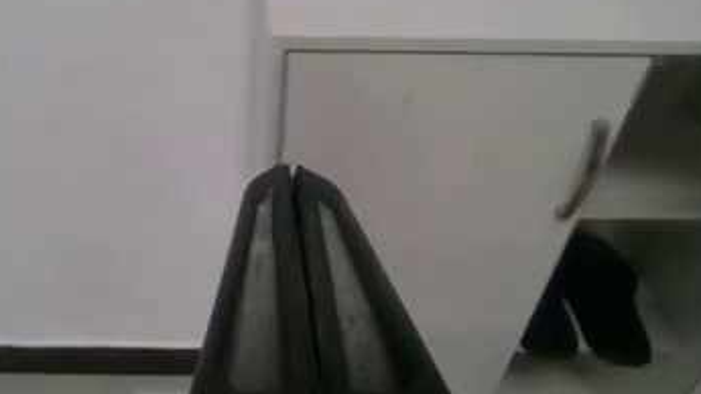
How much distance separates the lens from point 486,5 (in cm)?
51.7

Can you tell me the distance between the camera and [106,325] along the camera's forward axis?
1.08 meters

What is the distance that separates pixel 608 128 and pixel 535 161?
0.182ft

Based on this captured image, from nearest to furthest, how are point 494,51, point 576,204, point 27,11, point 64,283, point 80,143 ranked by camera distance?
point 494,51, point 576,204, point 27,11, point 80,143, point 64,283

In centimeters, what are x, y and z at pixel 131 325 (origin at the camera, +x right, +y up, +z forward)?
(-37.1, -21.9, 108.4)

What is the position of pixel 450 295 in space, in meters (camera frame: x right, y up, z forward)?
(0.091, -0.094, 0.658)

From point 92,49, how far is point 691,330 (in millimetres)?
801

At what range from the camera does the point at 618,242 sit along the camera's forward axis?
1043mm

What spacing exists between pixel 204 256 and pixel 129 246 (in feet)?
0.38

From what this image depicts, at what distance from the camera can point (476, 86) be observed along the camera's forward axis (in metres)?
0.50

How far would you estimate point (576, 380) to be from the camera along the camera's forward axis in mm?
1119

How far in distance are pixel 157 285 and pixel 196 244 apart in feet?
0.37

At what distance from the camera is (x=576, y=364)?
1139 millimetres

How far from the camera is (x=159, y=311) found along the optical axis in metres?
1.07

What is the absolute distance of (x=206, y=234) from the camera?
970 millimetres

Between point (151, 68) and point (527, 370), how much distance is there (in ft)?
2.46

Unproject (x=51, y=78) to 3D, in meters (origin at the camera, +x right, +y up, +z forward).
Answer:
(-0.364, 0.146, 0.775)

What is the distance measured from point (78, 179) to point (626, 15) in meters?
0.68

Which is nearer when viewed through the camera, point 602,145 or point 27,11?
point 602,145

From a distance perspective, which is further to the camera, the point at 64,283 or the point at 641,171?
the point at 64,283

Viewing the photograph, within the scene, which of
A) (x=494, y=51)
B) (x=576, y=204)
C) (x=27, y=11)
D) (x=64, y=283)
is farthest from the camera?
(x=64, y=283)

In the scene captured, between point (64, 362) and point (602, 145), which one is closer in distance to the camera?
point (602, 145)

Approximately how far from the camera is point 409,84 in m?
0.49
